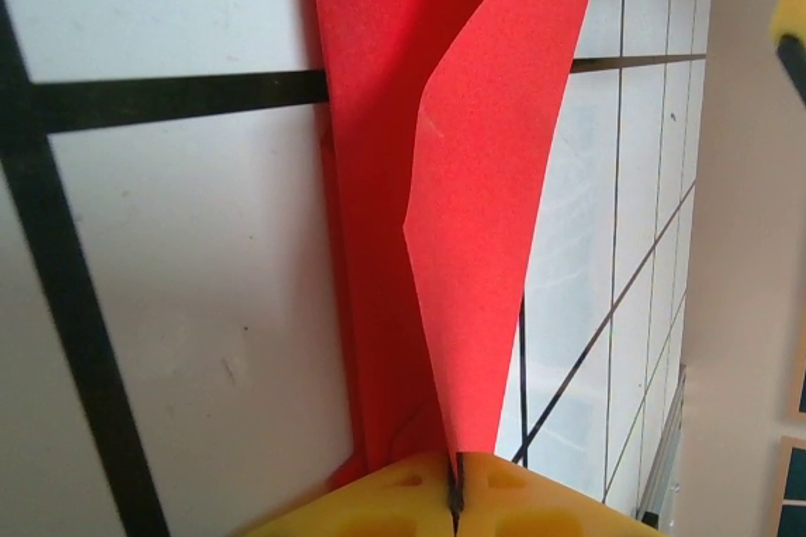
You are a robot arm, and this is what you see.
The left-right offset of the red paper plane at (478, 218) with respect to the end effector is 4 millimeters to the right.
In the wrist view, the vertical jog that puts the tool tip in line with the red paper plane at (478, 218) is 35 millimeters up.
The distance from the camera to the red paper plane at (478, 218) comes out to 106 millimeters.
